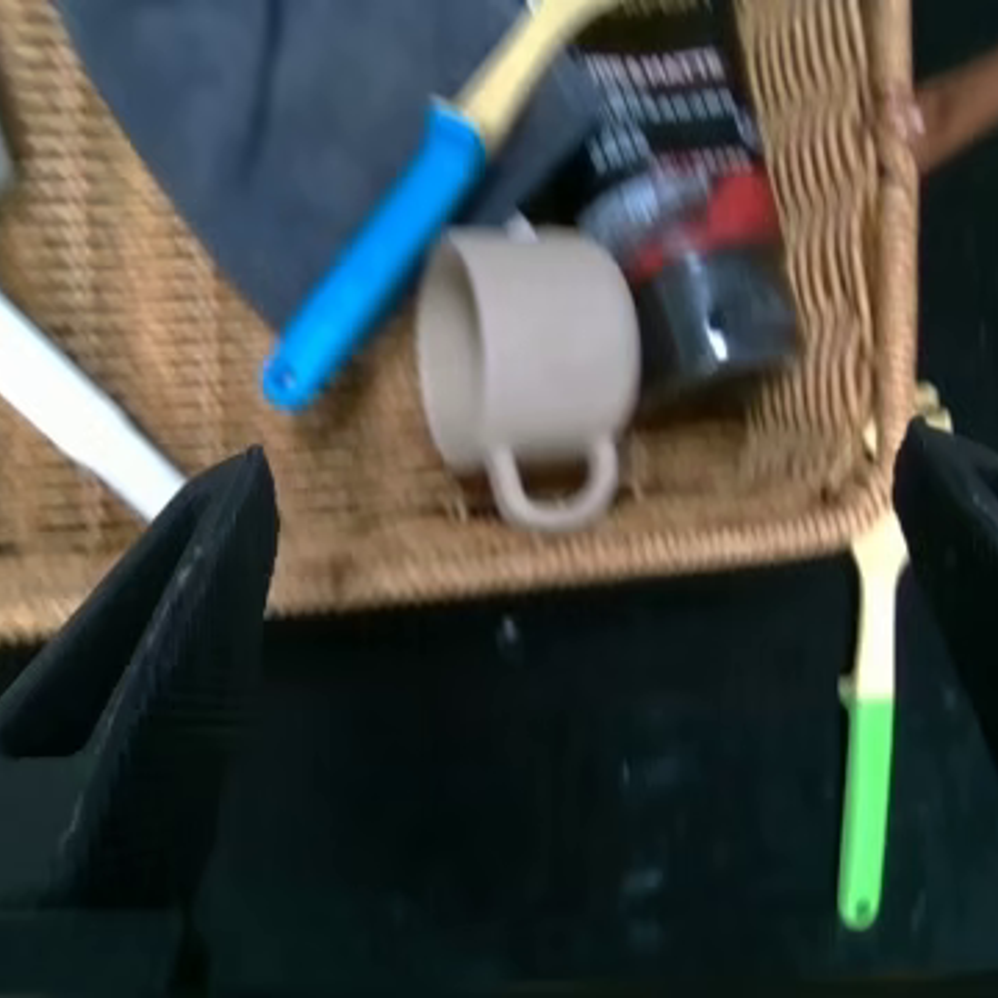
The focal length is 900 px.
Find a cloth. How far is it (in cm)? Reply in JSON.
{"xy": [267, 92], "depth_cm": 19.6}
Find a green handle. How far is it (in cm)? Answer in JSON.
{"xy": [871, 711], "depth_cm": 28.6}
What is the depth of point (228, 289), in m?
0.225
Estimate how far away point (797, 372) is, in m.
0.236
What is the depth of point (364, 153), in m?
0.207
